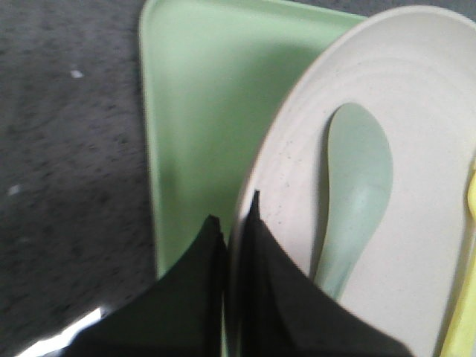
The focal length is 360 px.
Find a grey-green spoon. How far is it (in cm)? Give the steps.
Position in the image: (359, 156)
Edges: (349, 275), (365, 109)
Size in the image = sqrt((365 - 349)^2 + (275 - 109)^2) = 167 px
Real size: about 8.4 cm
Distance from the camera = focal length * real size / size in the image = 360 * 8.4 / 167 = 18.1 cm
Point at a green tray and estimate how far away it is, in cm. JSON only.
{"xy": [224, 59], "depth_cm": 22.6}
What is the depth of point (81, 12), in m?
0.189
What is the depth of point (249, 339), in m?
0.086
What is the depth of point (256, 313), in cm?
7.3
